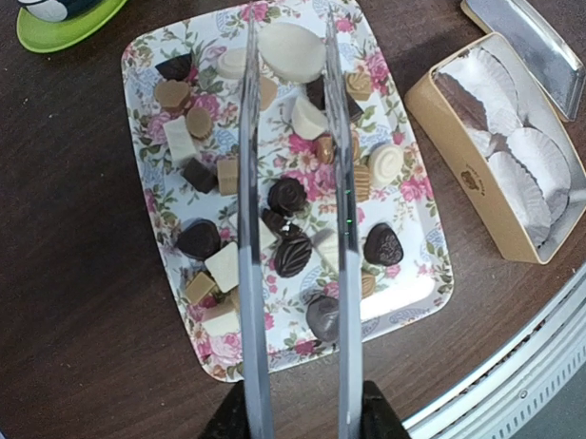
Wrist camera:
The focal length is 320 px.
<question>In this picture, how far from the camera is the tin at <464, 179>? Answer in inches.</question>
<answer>9.8 inches.</answer>
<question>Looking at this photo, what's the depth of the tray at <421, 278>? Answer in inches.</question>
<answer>9.9 inches.</answer>
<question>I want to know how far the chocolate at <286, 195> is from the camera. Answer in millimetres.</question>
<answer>228 millimetres.</answer>
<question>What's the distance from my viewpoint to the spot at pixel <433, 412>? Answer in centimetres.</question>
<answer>24.9 centimetres.</answer>
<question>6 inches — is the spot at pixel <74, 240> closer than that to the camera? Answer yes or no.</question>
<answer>No.</answer>
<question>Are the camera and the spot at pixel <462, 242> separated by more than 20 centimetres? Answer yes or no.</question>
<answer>Yes.</answer>
